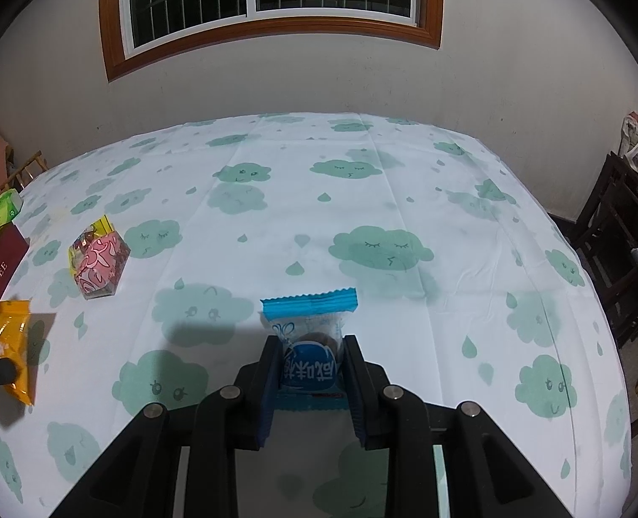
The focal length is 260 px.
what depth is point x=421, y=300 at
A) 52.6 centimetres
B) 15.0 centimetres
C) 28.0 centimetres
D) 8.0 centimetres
B)
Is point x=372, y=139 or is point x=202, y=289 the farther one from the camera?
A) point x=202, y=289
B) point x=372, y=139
B)
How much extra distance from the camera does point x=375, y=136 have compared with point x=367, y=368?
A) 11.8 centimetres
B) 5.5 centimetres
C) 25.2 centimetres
C)
